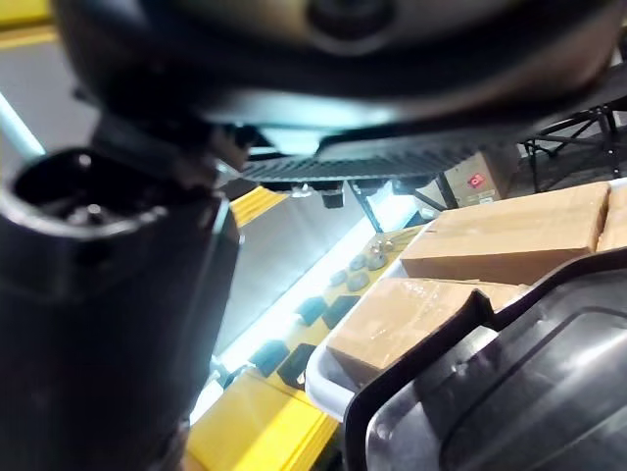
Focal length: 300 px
What's the range from the camera to the spot at pixel <364, 109> (inches)? Just the number.
2.1
What's the distance from my viewpoint to the spot at pixel <307, 38> (inches)? Just the number.
1.7
how far apart the spot at pixel <318, 126> and the spot at pixel <364, 109>
I need it in inches. Just the number.
0.4
How far from the spot at pixel <307, 38> is the spot at pixel <132, 247> (inches)? Just the number.
1.7
camera to the spot at pixel <20, 273> distance pls
I need it in inches. Just the number.
1.7
How far back from the lens is the spot at pixel <318, 126> (inches)? Just the number.
2.2
distance the spot at pixel <206, 160> and the spot at pixel <497, 129>
I need it in inches. Just the number.
2.2
Let me know the depth of the spot at pixel <206, 160>. I need it in inches. Just the number.
2.2
